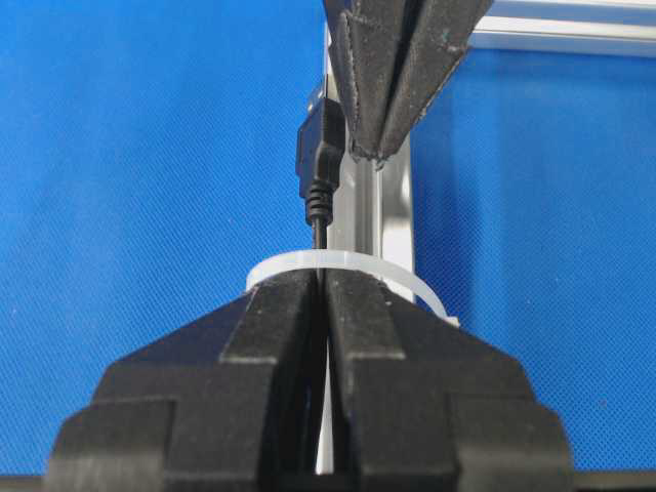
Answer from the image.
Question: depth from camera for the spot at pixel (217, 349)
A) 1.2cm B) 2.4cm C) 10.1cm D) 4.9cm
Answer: C

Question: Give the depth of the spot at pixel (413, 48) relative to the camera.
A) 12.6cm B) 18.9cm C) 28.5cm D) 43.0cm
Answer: A

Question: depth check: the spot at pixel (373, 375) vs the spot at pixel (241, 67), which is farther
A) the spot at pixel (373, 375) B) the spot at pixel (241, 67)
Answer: B

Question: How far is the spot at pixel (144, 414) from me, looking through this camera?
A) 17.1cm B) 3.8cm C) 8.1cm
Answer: C

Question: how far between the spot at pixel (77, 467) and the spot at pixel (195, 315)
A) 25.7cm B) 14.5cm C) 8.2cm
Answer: B

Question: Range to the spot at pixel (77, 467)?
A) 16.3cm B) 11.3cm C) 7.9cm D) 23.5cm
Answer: C

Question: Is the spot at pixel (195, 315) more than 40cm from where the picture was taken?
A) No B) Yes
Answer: A

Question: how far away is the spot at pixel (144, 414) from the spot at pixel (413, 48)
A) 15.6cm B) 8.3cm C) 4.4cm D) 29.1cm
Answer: B

